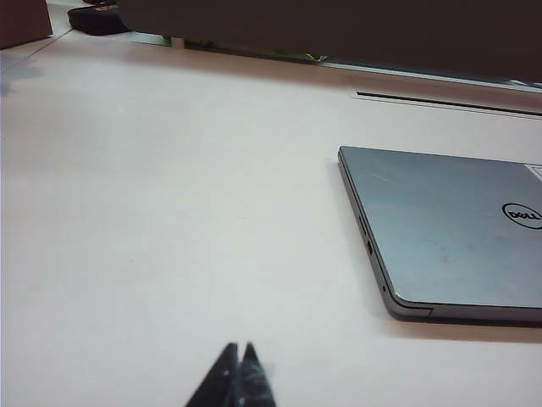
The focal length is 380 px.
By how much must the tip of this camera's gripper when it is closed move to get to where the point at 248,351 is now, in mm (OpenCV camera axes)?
(-9, 54, 146)

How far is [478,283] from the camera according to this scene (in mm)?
287

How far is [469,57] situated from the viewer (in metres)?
0.74

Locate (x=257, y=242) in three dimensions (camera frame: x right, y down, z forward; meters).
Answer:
(-0.017, 0.032, 0.322)

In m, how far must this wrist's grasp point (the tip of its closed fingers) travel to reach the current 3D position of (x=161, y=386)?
0.15

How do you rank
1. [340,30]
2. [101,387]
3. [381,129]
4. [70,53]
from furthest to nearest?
[340,30] > [70,53] > [381,129] > [101,387]

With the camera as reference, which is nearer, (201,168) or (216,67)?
(201,168)

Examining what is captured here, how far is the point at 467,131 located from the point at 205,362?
51.5 cm

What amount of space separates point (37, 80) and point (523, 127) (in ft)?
2.40

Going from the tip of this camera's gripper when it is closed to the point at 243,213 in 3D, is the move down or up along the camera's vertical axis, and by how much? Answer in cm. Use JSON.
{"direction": "up", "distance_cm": 3.0}

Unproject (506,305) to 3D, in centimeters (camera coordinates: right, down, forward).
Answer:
(16.1, 7.1, 27.3)

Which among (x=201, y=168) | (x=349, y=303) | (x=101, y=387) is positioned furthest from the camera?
(x=201, y=168)

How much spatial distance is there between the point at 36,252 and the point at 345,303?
23.0 cm

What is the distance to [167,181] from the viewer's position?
1.234 ft

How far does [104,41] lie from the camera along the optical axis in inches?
27.27

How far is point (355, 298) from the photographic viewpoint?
0.940ft

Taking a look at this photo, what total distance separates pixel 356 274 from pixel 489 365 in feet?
0.35

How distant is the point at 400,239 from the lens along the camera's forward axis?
31.8cm

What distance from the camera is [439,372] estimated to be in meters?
0.25

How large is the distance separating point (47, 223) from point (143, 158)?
0.396ft

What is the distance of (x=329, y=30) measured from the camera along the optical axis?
70.7 centimetres

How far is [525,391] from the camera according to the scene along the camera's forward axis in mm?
242

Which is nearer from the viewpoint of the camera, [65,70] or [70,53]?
[65,70]

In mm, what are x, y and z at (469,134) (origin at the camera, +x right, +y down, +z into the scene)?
(281, -103, 568)

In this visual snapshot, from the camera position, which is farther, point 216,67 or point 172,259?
point 216,67

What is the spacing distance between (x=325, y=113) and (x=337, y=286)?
1.100ft

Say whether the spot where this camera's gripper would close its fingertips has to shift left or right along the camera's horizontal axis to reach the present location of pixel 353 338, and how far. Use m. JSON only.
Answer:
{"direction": "right", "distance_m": 0.060}
